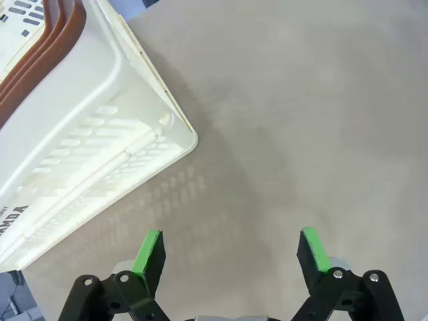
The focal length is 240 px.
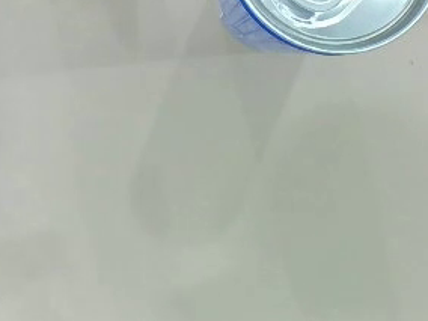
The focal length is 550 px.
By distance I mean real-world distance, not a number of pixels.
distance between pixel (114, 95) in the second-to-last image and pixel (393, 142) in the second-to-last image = 28.4 cm
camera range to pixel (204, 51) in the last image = 25.2 cm
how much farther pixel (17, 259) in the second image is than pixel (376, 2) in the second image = 14.6 cm
